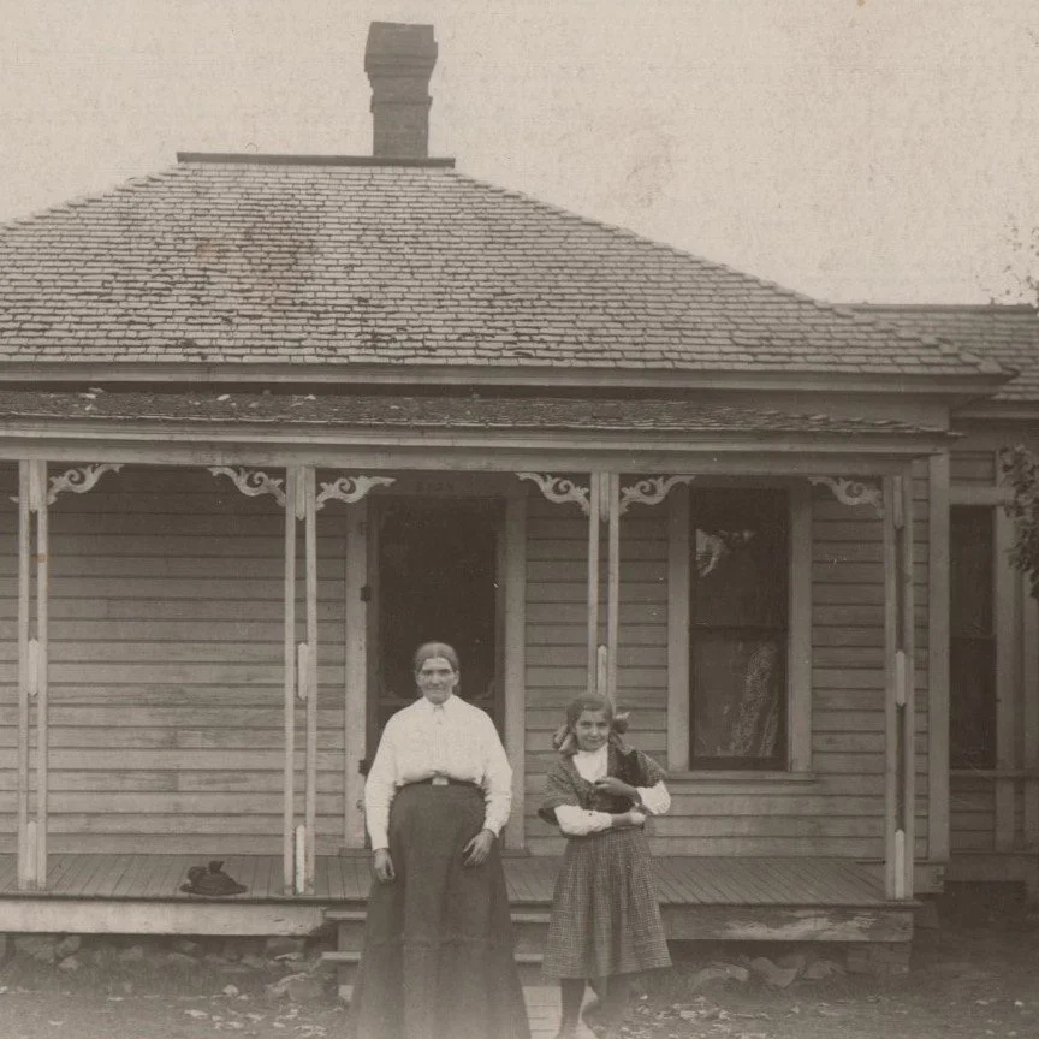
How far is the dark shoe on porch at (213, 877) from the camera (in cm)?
854.7
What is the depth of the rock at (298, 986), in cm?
832.8
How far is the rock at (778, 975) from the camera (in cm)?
867.2
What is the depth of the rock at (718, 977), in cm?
860.2
